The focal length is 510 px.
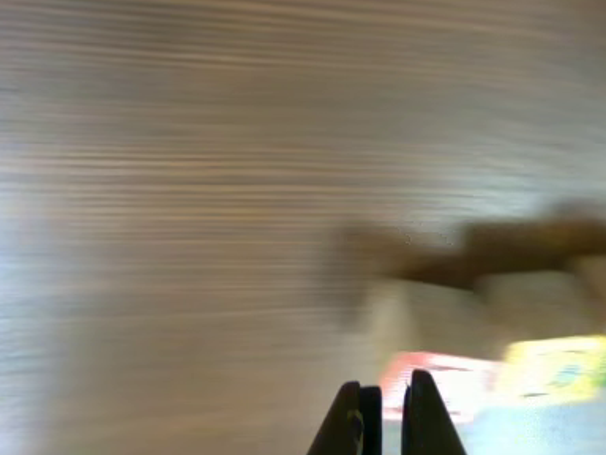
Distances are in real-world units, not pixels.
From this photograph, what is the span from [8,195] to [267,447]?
0.426ft

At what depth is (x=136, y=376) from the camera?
0.176 m

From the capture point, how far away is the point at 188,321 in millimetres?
163

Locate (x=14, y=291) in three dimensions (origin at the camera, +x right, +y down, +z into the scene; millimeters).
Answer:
(-79, 18, 153)

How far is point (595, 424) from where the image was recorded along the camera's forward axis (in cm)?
21.4

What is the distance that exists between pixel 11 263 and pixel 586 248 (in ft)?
0.552

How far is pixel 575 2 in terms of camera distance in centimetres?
11.2

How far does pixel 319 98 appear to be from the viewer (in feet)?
0.408

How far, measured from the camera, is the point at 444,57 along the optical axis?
0.119 metres

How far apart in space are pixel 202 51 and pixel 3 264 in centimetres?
8.1

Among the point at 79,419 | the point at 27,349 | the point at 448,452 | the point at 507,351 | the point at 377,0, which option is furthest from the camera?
the point at 79,419

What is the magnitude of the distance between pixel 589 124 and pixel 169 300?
130mm

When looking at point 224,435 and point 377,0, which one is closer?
point 377,0

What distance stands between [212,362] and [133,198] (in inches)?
2.55

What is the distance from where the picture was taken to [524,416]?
0.205 meters

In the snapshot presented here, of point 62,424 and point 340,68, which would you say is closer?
point 340,68

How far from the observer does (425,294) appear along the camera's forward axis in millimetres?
155

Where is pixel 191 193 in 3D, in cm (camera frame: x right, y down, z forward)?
(-2.8, -0.9, 13.8)

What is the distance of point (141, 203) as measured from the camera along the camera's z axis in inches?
5.45

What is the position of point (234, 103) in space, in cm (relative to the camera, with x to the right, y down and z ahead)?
(-1.6, -2.9, 12.4)

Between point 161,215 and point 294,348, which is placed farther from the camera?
point 294,348

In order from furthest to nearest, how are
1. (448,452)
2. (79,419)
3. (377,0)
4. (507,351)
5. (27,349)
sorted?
(79,419) → (27,349) → (507,351) → (377,0) → (448,452)

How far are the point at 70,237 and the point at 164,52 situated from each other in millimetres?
57
